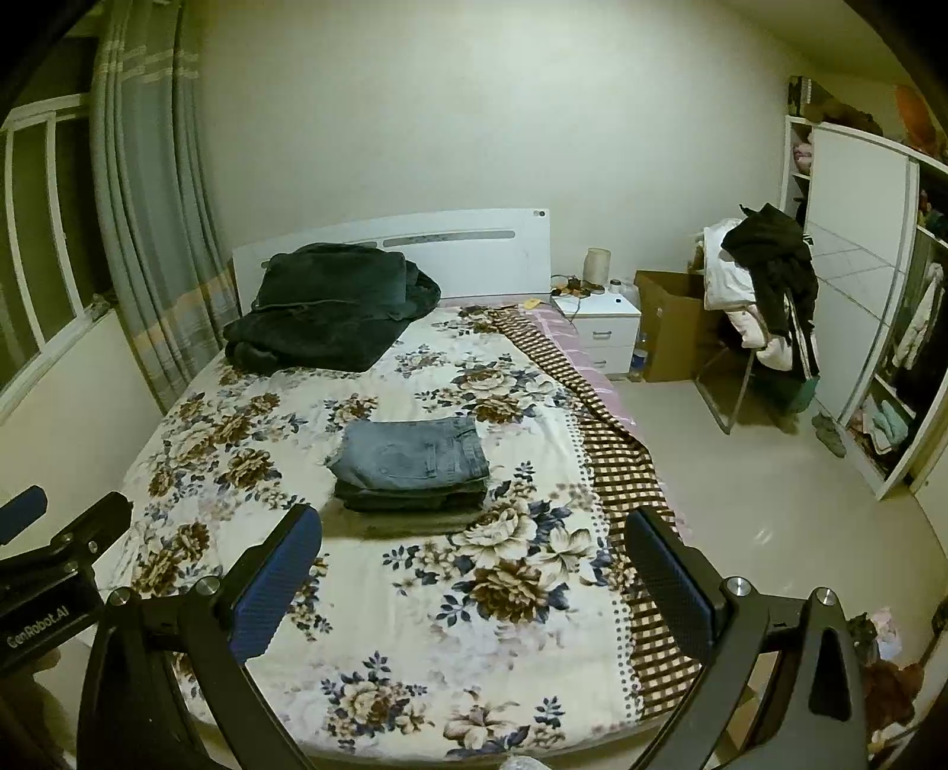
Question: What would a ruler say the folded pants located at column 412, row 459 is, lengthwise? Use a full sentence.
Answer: Along its longest axis, the folded pants located at column 412, row 459 measures 338 millimetres.

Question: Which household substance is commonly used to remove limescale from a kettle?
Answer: Vinegar

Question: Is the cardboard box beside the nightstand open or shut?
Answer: The cardboard box is open at the top.

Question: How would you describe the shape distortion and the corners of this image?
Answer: The image has a wide-angle, fisheye-like distortion with darkened corners.

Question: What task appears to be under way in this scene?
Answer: Clothing appears to be being folded and stacked on a bed using hand-held or robotic grippers.

